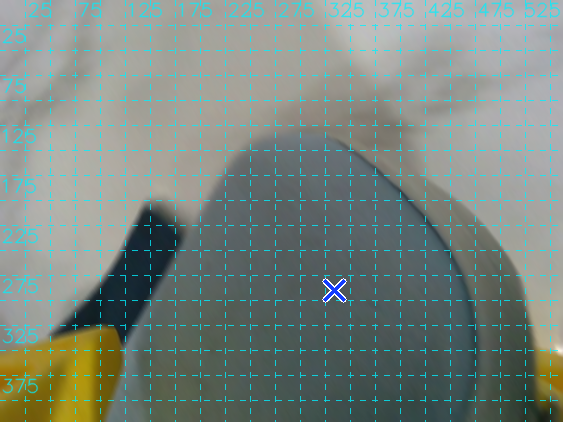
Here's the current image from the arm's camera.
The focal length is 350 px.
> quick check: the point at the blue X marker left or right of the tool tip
right
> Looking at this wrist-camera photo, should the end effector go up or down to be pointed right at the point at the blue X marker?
up
